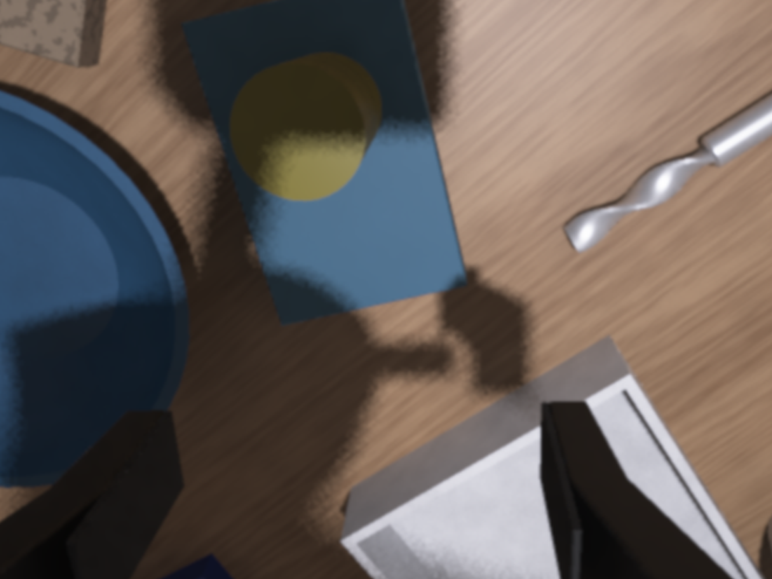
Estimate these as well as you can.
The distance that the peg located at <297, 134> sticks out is 6.1cm.
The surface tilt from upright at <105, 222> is 50°.
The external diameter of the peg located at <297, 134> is 3.6cm.
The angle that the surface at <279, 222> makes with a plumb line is 90°.
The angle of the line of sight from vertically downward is 20°.
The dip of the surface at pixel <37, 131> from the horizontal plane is 53°.
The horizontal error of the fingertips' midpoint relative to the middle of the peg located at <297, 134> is 5.0cm.
